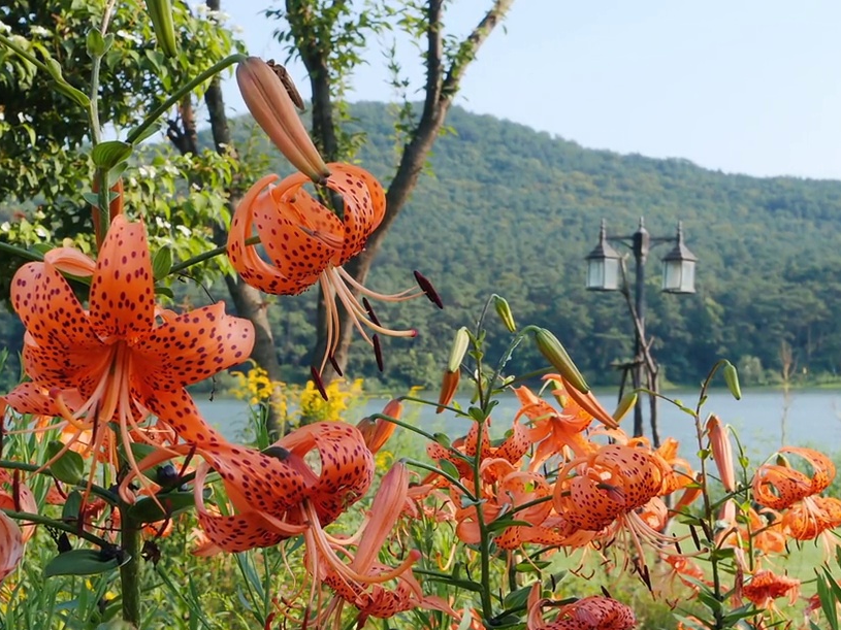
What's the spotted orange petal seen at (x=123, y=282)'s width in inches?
1.0 inches
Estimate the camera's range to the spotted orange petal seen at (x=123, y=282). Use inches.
24.6 inches
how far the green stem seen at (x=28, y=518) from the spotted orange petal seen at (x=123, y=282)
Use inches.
4.3 inches
